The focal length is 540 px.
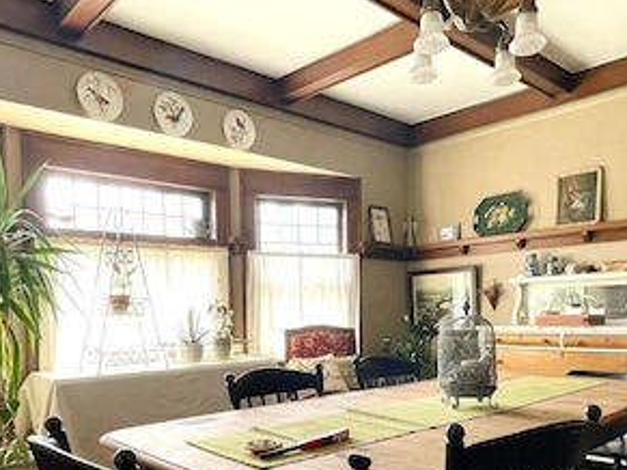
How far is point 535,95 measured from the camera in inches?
174

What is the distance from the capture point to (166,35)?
3.66m

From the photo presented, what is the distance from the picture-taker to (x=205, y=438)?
1.49 m

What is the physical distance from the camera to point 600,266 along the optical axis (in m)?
3.91

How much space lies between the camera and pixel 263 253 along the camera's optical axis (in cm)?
442

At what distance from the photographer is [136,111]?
143 inches

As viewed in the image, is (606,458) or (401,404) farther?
(606,458)

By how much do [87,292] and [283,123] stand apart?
6.35 feet

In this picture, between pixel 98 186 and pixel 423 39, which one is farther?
pixel 98 186

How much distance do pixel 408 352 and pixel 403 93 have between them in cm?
219

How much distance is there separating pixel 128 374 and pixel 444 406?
79.2 inches

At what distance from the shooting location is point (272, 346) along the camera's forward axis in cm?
436

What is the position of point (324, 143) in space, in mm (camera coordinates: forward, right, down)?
(4706, 105, -685)

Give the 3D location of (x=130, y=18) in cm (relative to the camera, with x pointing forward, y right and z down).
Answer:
(346, -103, -117)

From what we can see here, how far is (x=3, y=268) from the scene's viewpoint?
2673mm

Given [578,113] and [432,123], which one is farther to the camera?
[432,123]

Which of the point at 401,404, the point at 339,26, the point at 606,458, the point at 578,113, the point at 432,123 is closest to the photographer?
the point at 401,404

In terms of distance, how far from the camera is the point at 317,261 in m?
4.71

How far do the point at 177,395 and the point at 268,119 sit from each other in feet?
7.15

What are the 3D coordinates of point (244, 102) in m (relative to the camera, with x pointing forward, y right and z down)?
(4.19, -0.48, -0.88)

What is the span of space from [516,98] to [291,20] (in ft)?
6.80

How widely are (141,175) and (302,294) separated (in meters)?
1.56

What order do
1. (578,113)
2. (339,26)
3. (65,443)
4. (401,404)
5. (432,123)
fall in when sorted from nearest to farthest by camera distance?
(65,443) → (401,404) → (339,26) → (578,113) → (432,123)
